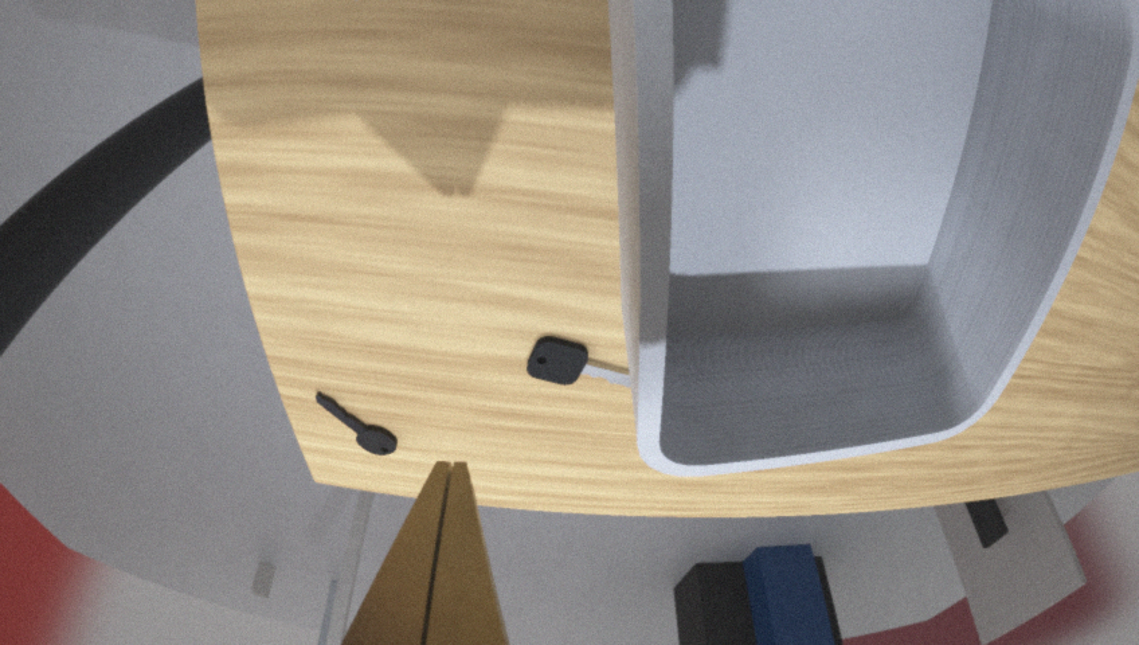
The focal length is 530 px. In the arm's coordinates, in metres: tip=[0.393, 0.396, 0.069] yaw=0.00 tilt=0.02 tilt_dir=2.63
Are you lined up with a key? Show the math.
Key: pixel (568, 363)
Where the gripper would land: (488, 283)
Error right in the picture ≈ 0.029 m
Error up in the picture ≈ -0.036 m
Picture right, in the arm's axes = (cos(yaw), sin(yaw)) = (cos(0.00), sin(0.00)) = (1.000, 0.000)
Picture up, in the arm's axes = (-sin(yaw), cos(yaw)) = (0.000, 1.000)
Move = error right × picture right + error up × picture up = 0.029 × (1.000, 0.000) + (-0.036) × (0.000, 1.000) = (0.029, -0.036) m
Target = tip + move = (0.393, 0.396) + (0.029, -0.036) = (0.422, 0.360) m
Distance to move = √(0.029² + (-0.036)²) = 0.046 m
Lined up (within 0.02 m)? 0.046 ≥ 0.02, so no
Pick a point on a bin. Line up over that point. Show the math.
Bin: pixel (849, 211)
Where the gripper would land: (488, 283)
Error right in the picture ≈ 0.125 m
Error up in the picture ≈ 0.037 m
Picture right, in the arm's axes = (cos(yaw), sin(yaw)) = (cos(0.00), sin(0.00)) = (1.000, 0.000)
Picture up, in the arm's axes = (-sin(yaw), cos(yaw)) = (0.000, 1.000)
Move = error right × picture right + error up × picture up = 0.125 × (1.000, 0.000) + 0.037 × (0.000, 1.000) = (0.125, 0.037) m
Target = tip + move = (0.393, 0.396) + (0.125, 0.037) = (0.518, 0.433) m
Distance to move = √(0.125² + 0.037²) = 0.130 m
Lined up before the move (within 0.02 m)? 0.130 ≥ 0.02, so no
